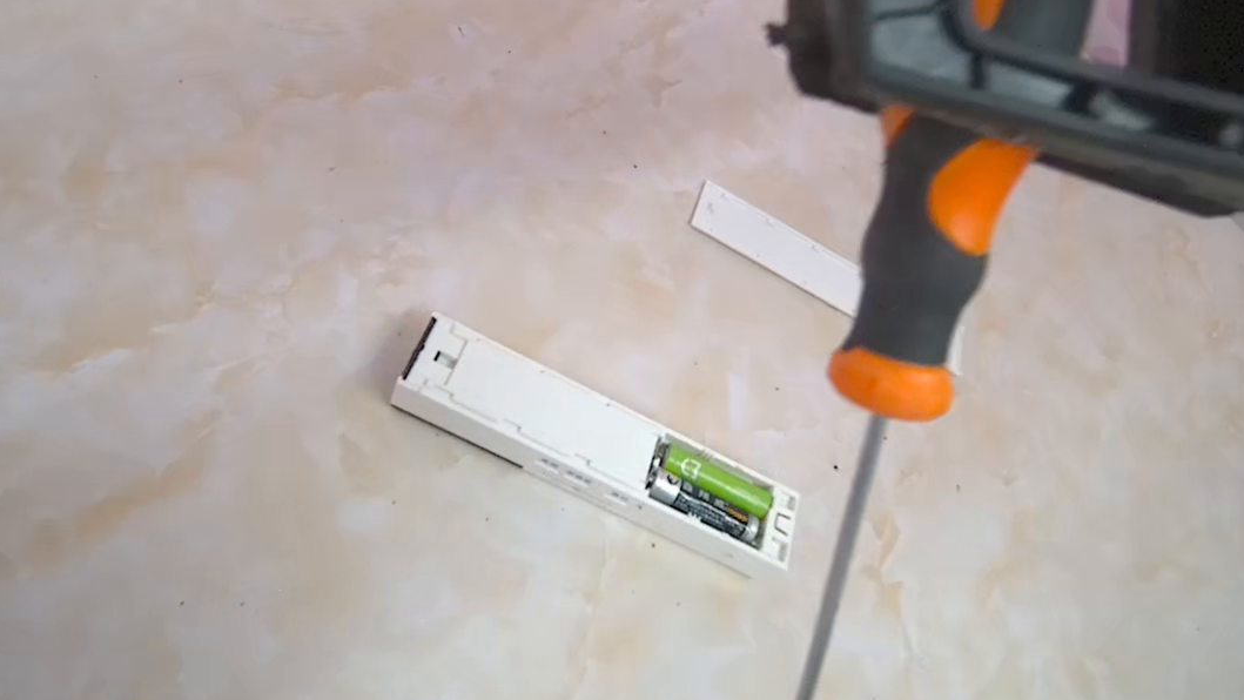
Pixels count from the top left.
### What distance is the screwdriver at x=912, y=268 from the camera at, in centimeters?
11.6 cm

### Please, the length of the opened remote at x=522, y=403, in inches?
5.9 in

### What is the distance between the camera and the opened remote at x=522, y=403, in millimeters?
274 mm

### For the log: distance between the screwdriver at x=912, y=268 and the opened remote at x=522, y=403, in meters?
0.182 m

